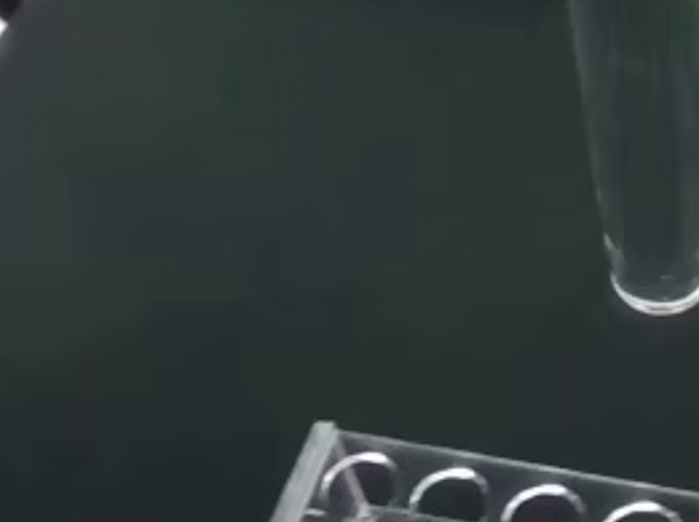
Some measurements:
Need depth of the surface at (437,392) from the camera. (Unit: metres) 0.509 metres
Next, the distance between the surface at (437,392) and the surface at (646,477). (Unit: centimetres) 7.3 centimetres
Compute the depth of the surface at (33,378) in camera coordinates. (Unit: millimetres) 551 millimetres
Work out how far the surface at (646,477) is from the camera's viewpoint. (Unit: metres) 0.471 metres
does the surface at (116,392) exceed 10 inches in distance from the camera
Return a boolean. true
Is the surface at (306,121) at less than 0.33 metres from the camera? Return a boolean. false
